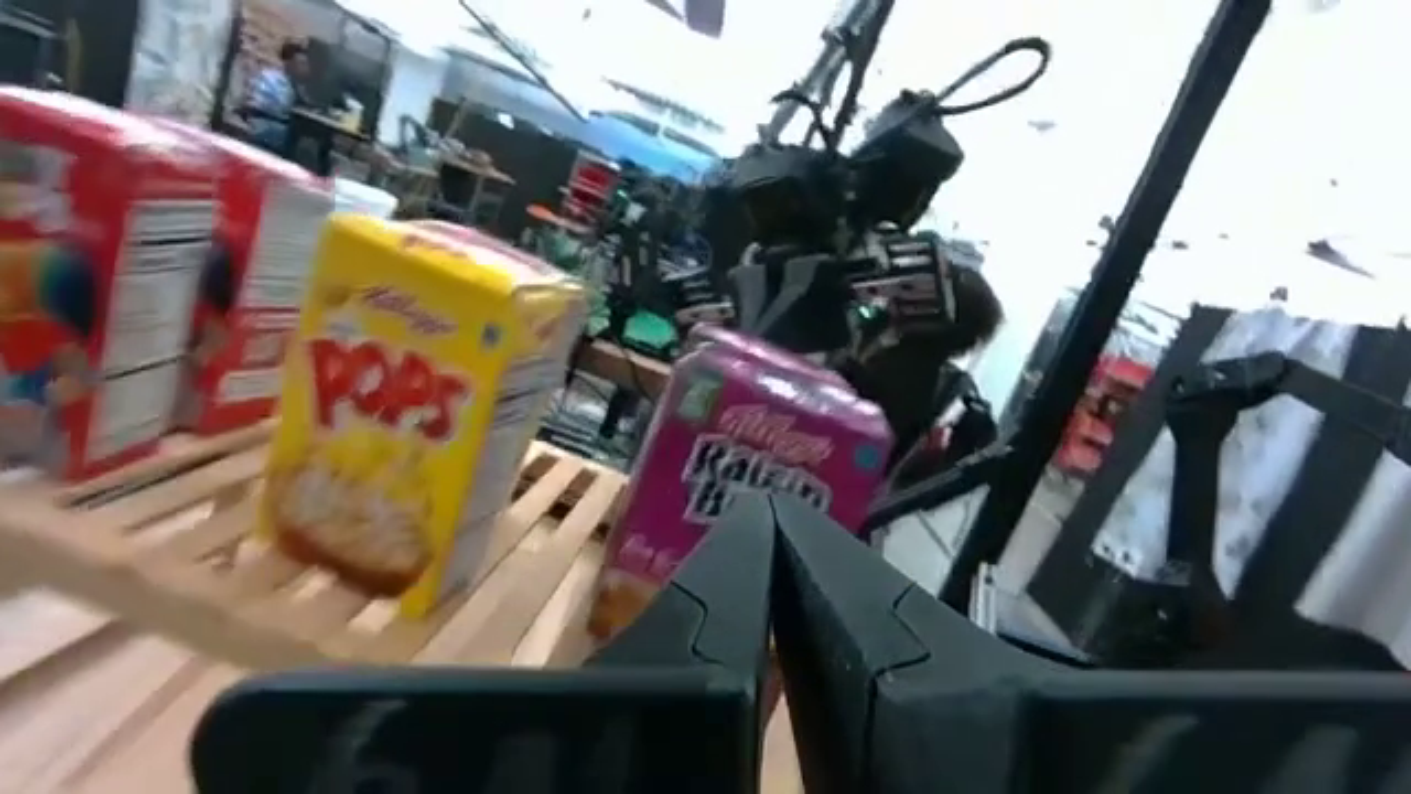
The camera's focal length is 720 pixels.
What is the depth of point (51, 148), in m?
0.215
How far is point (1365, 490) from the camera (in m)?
2.144
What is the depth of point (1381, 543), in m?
2.016
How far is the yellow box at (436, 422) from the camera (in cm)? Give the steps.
True span ≈ 8.4 cm
Edge pixels: (288, 360), (522, 458)
Apparent span = sqrt((522 - 288)^2 + (458 - 360)^2) = 254 px
Distance = focal length * true span / apparent span = 720 * 8.4 / 254 = 23.8 cm
